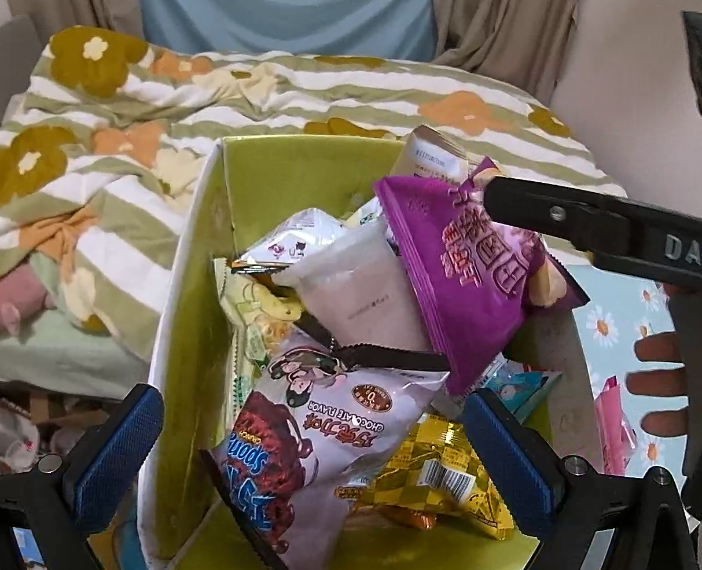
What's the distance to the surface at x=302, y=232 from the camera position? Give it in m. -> 0.248m
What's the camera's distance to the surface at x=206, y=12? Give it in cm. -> 98.4cm
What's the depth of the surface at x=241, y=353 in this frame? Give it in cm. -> 20.6cm
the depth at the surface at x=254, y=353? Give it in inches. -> 8.0in
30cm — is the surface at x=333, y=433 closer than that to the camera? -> yes
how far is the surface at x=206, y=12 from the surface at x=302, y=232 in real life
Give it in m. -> 1.348m
